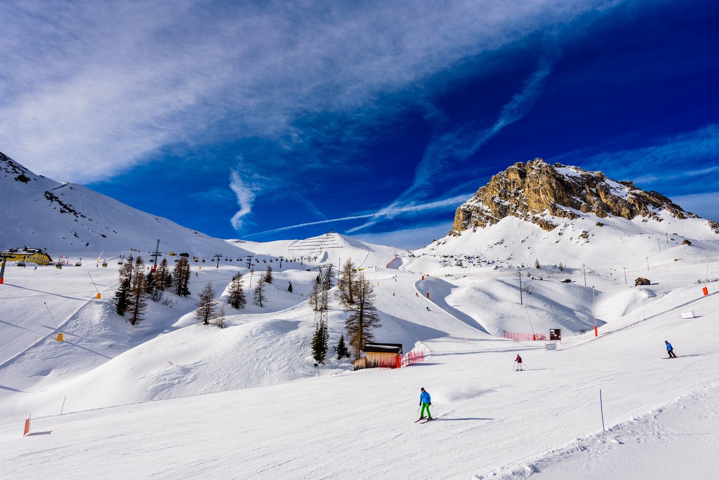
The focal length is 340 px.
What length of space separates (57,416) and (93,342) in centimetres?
2812

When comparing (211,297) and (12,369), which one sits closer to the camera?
(12,369)

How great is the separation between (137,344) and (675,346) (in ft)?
204

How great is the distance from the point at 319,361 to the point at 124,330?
117 feet

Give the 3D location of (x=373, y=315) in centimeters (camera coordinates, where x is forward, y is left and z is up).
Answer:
(4503, -183, -981)

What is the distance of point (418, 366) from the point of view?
32.7 metres

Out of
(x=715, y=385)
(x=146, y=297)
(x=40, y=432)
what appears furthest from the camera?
(x=146, y=297)

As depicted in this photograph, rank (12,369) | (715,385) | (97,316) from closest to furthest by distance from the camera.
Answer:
1. (715,385)
2. (12,369)
3. (97,316)

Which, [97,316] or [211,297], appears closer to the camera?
[97,316]

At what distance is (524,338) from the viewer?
56.9 m

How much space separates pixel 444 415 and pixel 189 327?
45195 mm

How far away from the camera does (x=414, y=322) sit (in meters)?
54.0

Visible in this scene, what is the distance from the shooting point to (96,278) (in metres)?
70.6

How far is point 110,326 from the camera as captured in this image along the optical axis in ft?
173

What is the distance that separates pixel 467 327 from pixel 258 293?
4288 centimetres

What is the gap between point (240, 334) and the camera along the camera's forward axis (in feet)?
139

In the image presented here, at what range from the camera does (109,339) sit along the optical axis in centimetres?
4972

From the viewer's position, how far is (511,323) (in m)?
62.7

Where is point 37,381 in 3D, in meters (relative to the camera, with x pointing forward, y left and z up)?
(38.28, 35.75, -15.66)

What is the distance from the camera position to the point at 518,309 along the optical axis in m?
68.1

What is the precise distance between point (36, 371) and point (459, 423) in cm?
4959

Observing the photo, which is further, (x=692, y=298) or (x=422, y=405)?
(x=692, y=298)

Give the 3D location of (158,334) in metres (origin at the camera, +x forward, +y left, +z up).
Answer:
(55.72, 32.48, -15.20)
